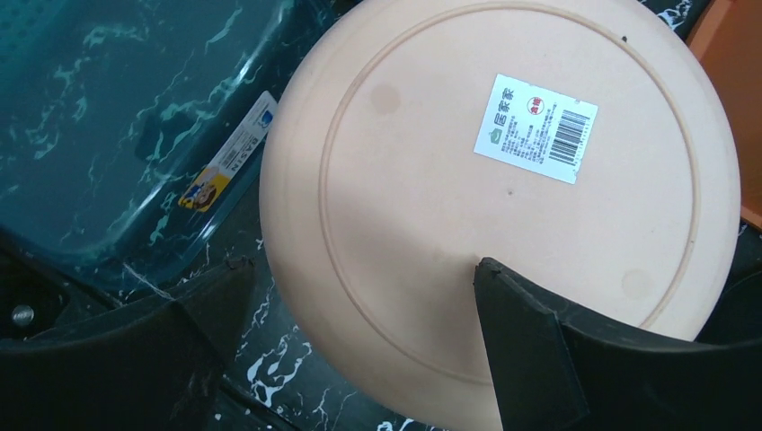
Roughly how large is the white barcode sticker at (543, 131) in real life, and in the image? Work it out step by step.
Real size ≈ 4.2 cm
Opposite edges: (485, 112), (586, 145)
Size in pixels = √((586 − 485)² + (145 − 112)²) = 106 px
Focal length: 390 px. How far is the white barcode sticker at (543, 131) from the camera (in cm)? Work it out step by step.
Distance = focal length × real size / size in pixels = 390 × 4.2 / 106 = 15.5 cm
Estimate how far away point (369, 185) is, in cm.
15.0
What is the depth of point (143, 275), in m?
0.39
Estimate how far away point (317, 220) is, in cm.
14.9
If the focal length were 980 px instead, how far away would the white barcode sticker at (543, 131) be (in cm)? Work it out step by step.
Distance = focal length × real size / size in pixels = 980 × 4.2 / 106 = 38.8 cm
